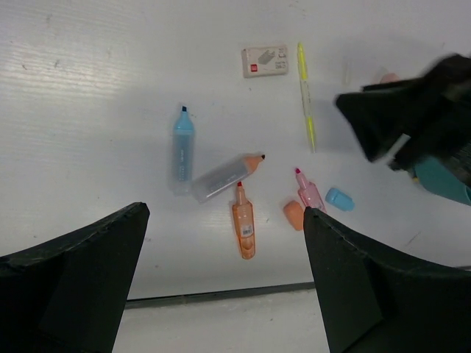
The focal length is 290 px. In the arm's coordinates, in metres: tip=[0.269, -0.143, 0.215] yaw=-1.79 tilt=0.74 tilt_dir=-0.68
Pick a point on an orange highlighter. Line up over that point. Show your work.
Orange highlighter: pixel (243, 209)
Going straight down, the gripper lands at: (165, 154)
Gap right in the picture ≈ 0.094 m
Gap up in the picture ≈ -0.075 m
Picture right, in the arm's axes = (cos(yaw), sin(yaw)) = (cos(-1.79), sin(-1.79)) = (-0.217, -0.976)
Picture up, in the arm's axes = (-sin(yaw), cos(yaw)) = (0.976, -0.217)
Move = gap right · picture right + gap up · picture up = 0.094 · (-0.217, -0.976) + (-0.075) · (0.976, -0.217) = (-0.094, -0.075) m
Goal = tip + move = (0.269, -0.143) + (-0.094, -0.075) = (0.175, -0.218) m
Length of the move = √((-0.094)² + (-0.075)²) = 0.120 m
Lined up to begin with (within 0.02 m)? 0.120 ≥ 0.02, so no
